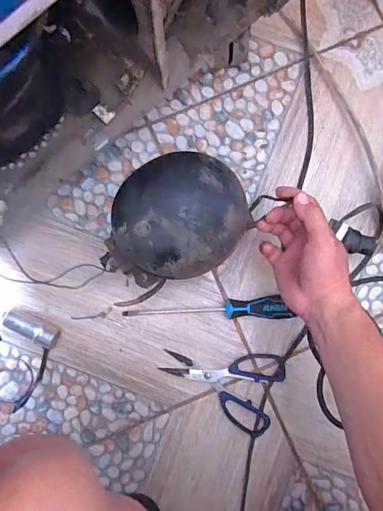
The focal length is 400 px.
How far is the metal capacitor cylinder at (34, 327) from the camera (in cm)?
56.7
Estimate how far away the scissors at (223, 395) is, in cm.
57.2
